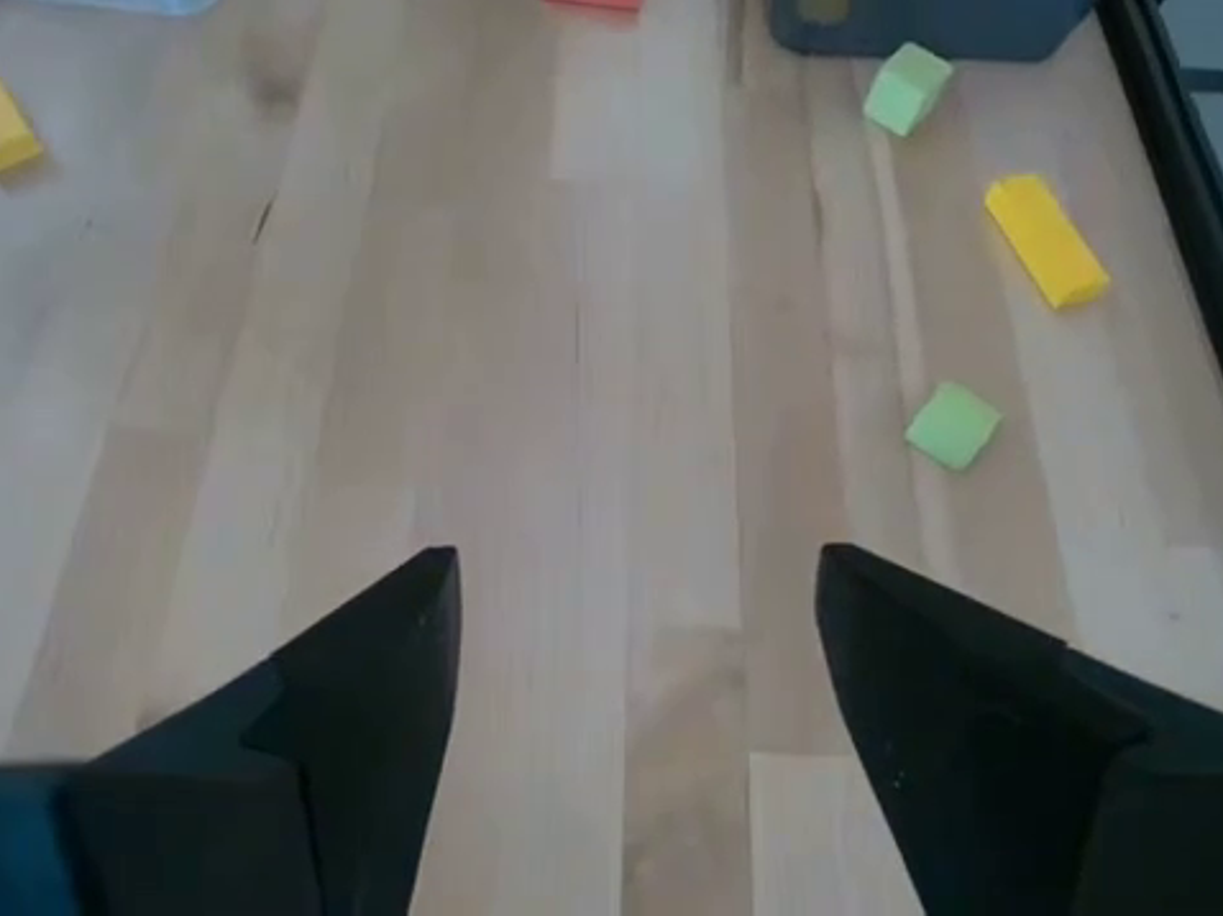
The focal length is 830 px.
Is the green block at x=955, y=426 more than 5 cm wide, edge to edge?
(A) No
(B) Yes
A

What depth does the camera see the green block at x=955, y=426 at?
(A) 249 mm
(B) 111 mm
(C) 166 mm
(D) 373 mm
D

